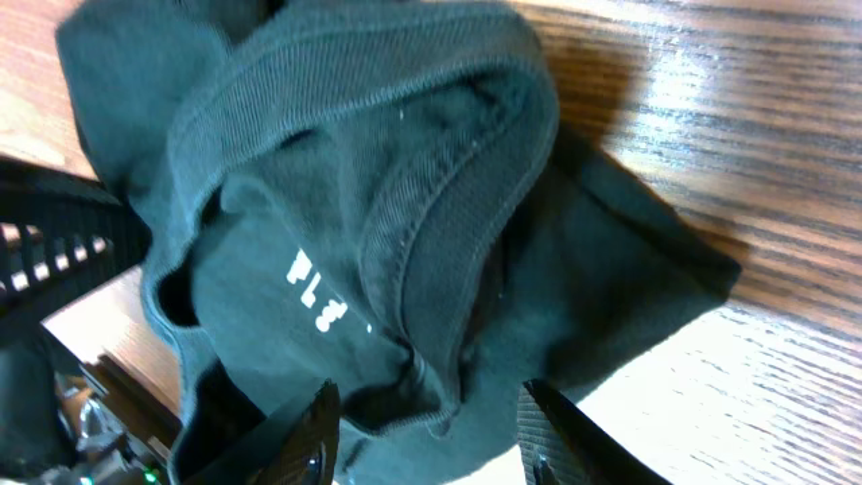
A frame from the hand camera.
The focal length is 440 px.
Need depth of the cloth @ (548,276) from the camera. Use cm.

9.9 cm.

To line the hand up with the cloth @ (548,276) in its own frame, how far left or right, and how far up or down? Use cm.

Right: 2.8 cm; up: 2.3 cm.

